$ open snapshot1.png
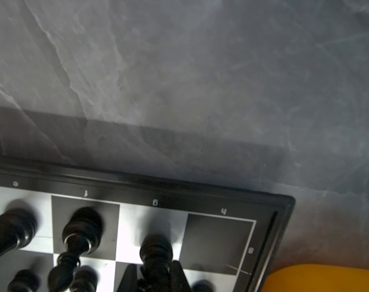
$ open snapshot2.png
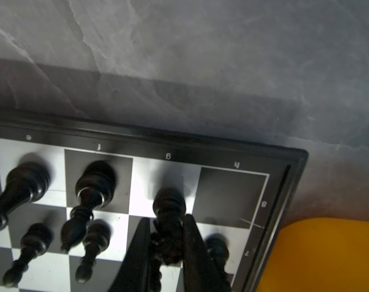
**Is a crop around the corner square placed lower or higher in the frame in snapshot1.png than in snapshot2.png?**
lower

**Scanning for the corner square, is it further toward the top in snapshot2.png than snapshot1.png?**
yes

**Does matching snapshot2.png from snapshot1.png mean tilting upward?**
no

